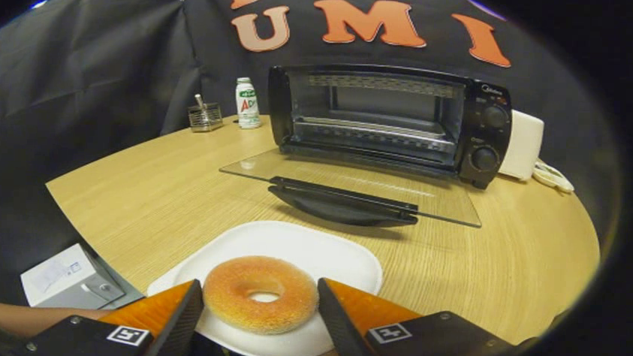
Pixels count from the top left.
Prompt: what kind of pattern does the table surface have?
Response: it has a light wood grain pattern.

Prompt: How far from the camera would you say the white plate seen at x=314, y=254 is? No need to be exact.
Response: 0.20 meters

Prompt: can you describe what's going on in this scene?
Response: a gripper with orange and black fingers is reaching toward a ring-shaped bread, like a bagel or donut, on a white plate. behind it on a wooden table is a black toaster oven, with a small white bottle and a little mesh container off to the left. dark fabric covers the background, with big orange letters near the top.

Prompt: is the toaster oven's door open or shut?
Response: it's open, with the glass door folded down toward the table.

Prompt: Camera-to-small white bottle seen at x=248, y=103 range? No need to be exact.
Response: 0.71 meters

